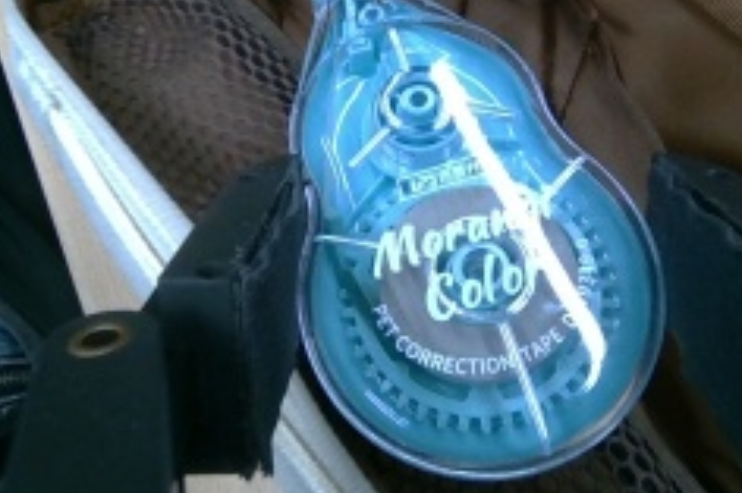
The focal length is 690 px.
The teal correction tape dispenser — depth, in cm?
About 8.0 centimeters.

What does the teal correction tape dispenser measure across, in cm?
About 3.9 centimeters.

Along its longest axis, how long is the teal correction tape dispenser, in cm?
About 5.7 centimeters.

